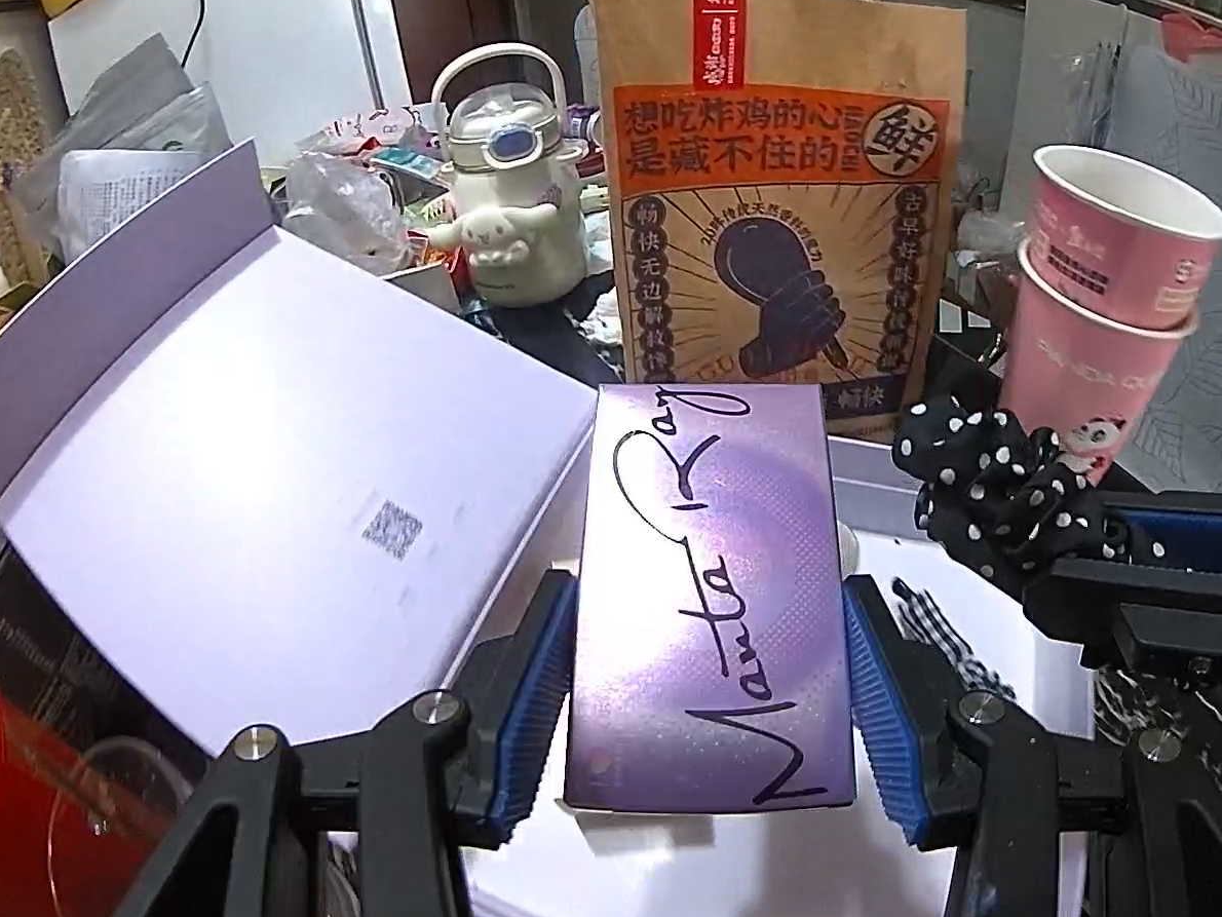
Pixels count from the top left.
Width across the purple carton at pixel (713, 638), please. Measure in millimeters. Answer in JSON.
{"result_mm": 48}

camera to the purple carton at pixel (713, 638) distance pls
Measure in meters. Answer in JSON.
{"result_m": 0.106}

